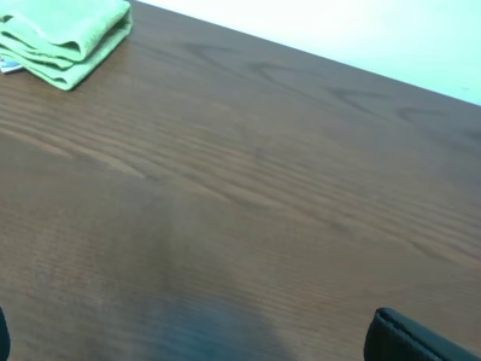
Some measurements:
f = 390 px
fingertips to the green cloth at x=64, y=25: 373 mm
